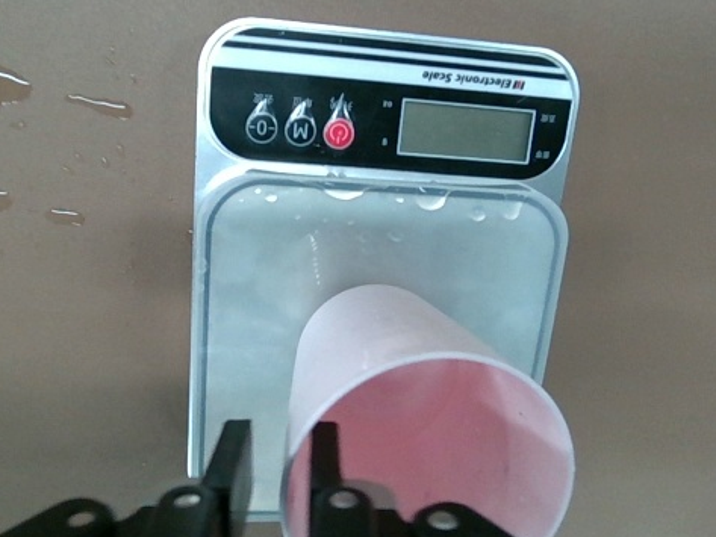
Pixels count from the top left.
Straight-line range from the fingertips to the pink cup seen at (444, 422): 3.6 in.
